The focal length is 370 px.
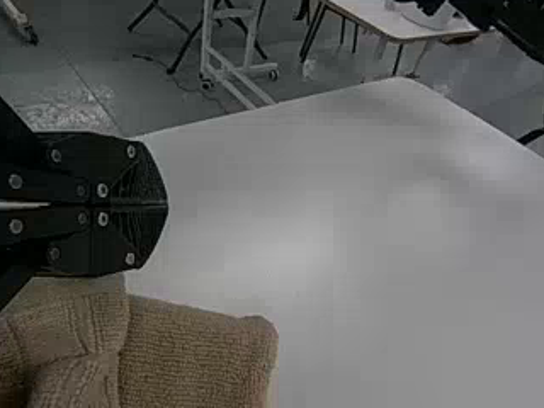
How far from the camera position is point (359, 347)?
235mm

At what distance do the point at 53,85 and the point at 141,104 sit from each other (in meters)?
0.417

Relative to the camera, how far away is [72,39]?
2159 millimetres

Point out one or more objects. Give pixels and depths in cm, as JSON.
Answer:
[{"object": "towel", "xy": [196, 352], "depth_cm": 16.4}]

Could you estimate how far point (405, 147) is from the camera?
0.420 metres

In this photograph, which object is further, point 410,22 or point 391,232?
point 410,22

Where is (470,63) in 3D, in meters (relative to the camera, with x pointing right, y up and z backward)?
(1.782, 1.262, -3.201)

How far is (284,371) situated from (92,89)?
1970mm

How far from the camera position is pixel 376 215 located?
1.076 ft

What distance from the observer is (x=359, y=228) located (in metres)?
0.313

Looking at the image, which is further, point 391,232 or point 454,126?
point 454,126

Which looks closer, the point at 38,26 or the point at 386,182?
the point at 386,182

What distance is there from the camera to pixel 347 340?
0.780 ft

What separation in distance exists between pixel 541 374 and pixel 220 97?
1.937 meters

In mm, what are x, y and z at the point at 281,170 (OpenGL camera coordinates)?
(9, 31, -349)

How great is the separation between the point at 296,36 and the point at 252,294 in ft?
9.689

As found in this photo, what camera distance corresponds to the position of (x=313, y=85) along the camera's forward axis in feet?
7.640

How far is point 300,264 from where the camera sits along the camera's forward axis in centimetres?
27.4
